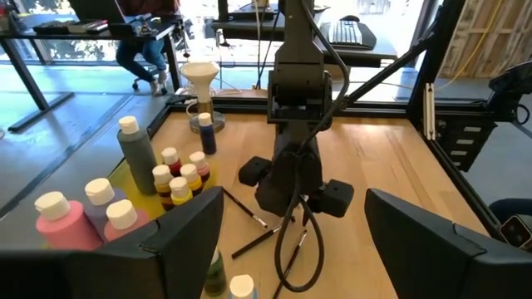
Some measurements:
### At a constant speed, which of the tall grey squeeze bottle near 134,138 or the pink bottle near 63,225 would the camera reach sooner if heading straight for it?
The pink bottle.

### Suppose two copies of the purple bottle near 104,194 slid sideways at the same speed in opposite directions. Which way, right or left, is the one that exits the photo first going?
Left.

### Assuming the tall grey squeeze bottle near 134,138 and the pink bottle near 63,225 were identical in real size, which would cover fewer pixels, the tall grey squeeze bottle near 134,138 or the pink bottle near 63,225?
The tall grey squeeze bottle.

